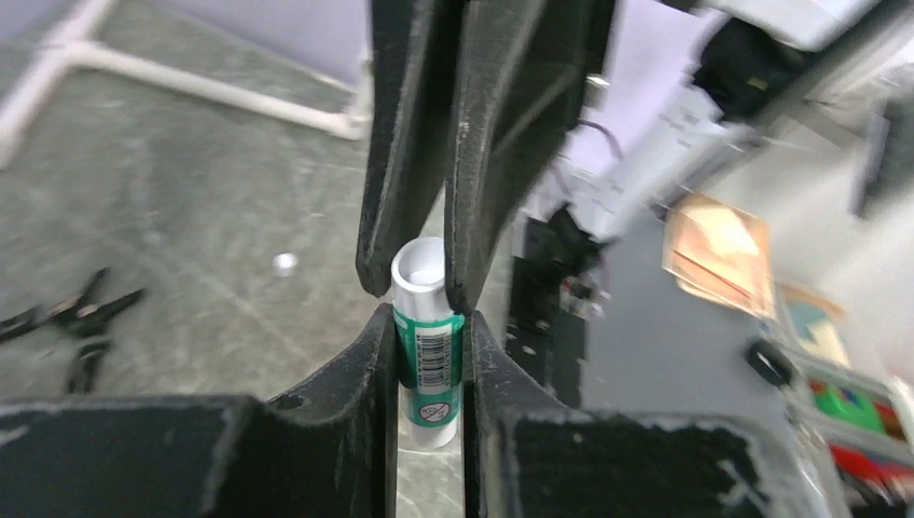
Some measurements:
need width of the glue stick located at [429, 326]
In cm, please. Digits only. 1.6
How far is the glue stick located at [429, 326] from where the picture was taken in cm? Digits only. 11.7
